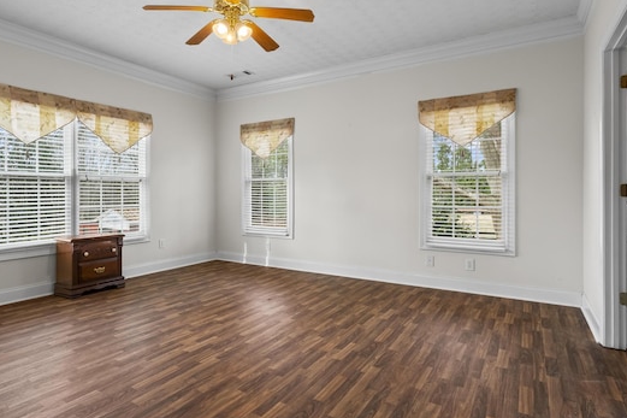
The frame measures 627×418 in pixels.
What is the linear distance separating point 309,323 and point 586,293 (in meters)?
2.69

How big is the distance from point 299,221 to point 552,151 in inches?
131

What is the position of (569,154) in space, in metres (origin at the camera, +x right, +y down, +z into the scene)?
(2.66, -0.57, 4.10)

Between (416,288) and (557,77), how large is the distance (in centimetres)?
278

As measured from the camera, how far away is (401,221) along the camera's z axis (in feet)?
16.4

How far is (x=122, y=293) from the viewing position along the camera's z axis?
4.49 metres

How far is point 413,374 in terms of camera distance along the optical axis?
102 inches

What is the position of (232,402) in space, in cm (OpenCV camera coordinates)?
(-46, 109, 219)

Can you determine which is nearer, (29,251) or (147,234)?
(29,251)

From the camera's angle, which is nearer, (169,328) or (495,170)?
(169,328)

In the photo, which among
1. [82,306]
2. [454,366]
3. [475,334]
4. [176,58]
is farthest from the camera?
[176,58]

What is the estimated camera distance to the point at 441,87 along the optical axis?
4734mm

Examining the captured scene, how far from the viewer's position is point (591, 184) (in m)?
3.57

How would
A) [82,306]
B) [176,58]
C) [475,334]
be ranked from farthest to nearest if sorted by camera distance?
[176,58]
[82,306]
[475,334]

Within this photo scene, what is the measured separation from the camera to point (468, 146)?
15.1 feet

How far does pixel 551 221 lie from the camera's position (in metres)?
4.22

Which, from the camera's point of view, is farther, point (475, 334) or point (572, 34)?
point (572, 34)

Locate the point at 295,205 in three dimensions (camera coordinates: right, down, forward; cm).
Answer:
(-28, -6, 588)

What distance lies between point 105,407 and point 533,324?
343 cm

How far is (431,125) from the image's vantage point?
15.5 ft

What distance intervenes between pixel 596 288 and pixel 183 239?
17.1 ft

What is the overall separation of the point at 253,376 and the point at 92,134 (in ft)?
12.9

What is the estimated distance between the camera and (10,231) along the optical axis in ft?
13.2
